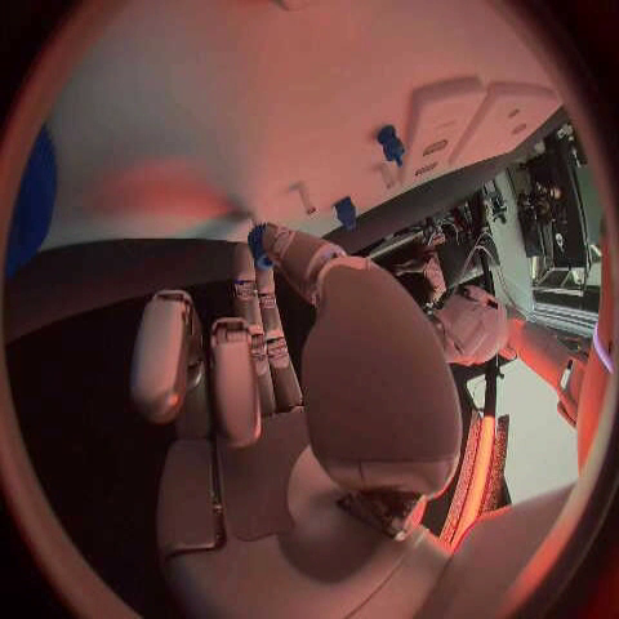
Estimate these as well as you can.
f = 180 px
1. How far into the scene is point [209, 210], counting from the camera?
I'd estimate 10.2 cm.
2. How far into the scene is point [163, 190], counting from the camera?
I'd estimate 6.5 cm.
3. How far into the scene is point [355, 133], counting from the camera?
I'd estimate 8.6 cm.
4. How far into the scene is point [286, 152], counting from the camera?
I'd estimate 8.6 cm.
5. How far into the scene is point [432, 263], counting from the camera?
I'd estimate 136.5 cm.
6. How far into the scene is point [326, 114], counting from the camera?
I'd estimate 6.8 cm.
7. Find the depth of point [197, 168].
Close to 6.7 cm.
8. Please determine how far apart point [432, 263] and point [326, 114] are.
Just about 178.2 cm.
